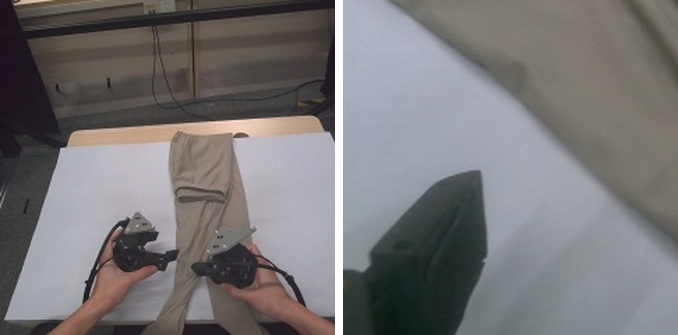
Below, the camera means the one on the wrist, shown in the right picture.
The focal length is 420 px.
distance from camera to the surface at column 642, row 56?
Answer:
The camera is 15.7 centimetres from the surface at column 642, row 56.
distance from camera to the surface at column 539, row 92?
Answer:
The camera is 14.9 centimetres from the surface at column 539, row 92.
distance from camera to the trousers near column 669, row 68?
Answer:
The camera is 15.5 centimetres from the trousers near column 669, row 68.
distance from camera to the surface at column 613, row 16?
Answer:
The camera is 16.5 centimetres from the surface at column 613, row 16.
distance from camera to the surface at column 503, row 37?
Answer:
The camera is 16.2 centimetres from the surface at column 503, row 37.
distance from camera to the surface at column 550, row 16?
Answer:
The camera is 16.7 centimetres from the surface at column 550, row 16.
